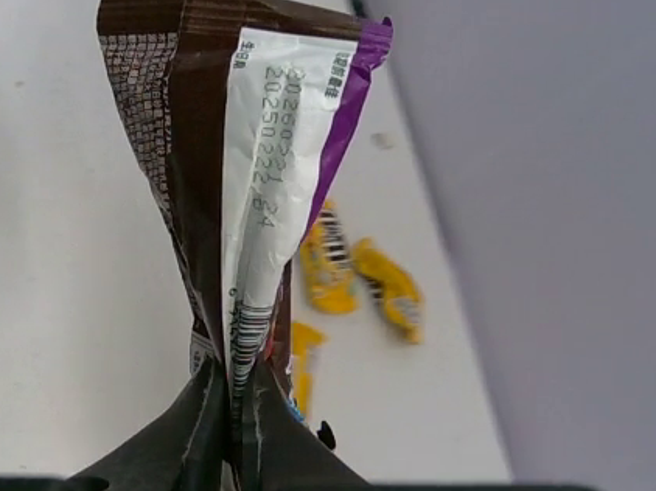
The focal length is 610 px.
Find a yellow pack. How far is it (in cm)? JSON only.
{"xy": [395, 291], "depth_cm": 66.7}
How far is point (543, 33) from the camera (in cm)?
64.6
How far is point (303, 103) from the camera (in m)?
0.111
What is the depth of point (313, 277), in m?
0.635
